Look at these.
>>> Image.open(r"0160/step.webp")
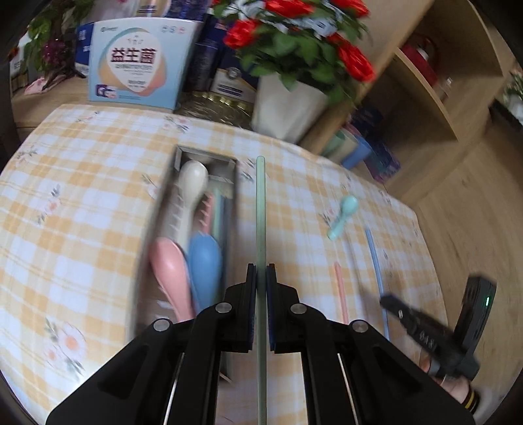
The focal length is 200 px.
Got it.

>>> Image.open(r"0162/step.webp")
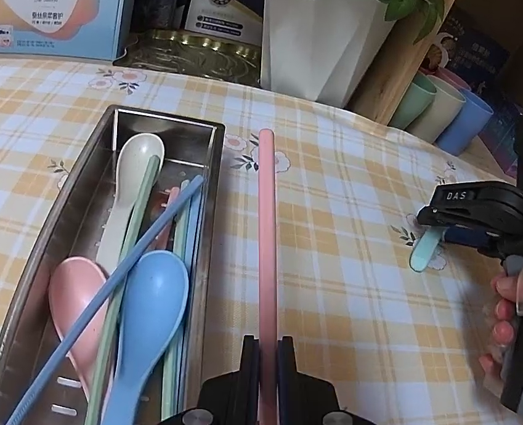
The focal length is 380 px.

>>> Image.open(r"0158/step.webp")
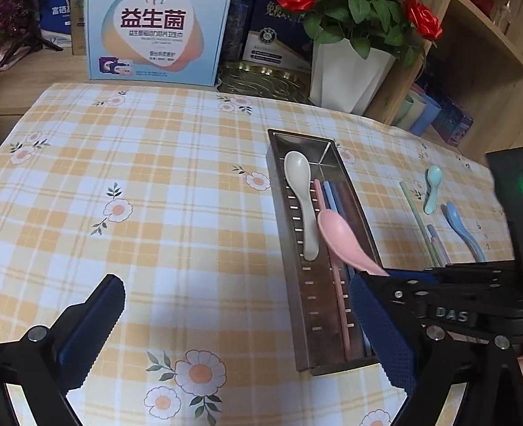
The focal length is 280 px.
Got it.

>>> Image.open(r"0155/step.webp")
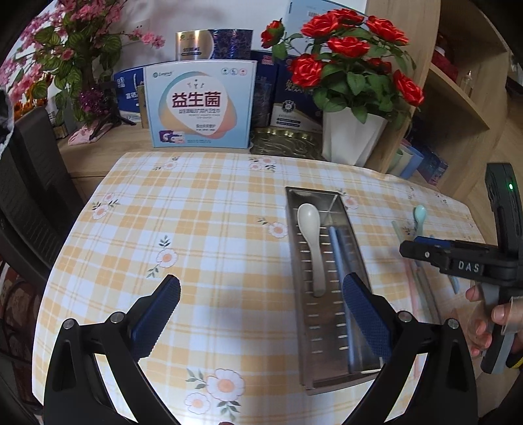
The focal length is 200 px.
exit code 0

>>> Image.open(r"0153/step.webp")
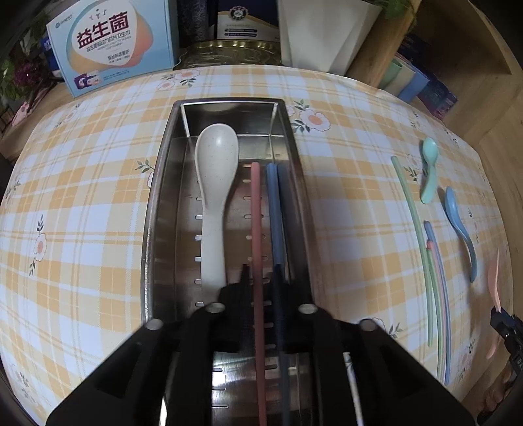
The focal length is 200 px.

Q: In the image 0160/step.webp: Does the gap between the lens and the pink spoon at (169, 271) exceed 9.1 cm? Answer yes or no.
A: Yes
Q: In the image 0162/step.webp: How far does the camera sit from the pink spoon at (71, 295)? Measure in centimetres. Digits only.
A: 18.6
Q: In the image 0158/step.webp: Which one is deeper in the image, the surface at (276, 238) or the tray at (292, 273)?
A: surface at (276, 238)
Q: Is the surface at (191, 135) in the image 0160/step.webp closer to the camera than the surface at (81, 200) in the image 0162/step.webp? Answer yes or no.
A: No
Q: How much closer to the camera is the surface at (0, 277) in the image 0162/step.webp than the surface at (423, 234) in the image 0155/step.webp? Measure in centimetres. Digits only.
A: 15.7
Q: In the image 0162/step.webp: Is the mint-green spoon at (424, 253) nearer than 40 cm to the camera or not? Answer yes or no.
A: Yes
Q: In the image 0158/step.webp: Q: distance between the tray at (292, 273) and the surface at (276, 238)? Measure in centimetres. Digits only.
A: 6.0
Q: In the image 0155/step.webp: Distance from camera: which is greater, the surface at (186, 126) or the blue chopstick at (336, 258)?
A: surface at (186, 126)
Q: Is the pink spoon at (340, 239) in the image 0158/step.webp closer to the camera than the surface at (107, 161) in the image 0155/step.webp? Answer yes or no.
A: Yes
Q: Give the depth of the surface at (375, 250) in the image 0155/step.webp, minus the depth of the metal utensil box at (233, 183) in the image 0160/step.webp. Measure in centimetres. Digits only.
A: 4.3
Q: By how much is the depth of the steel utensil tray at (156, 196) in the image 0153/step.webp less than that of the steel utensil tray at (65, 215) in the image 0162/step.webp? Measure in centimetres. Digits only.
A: 9.9
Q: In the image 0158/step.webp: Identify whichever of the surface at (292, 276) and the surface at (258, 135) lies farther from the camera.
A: surface at (258, 135)
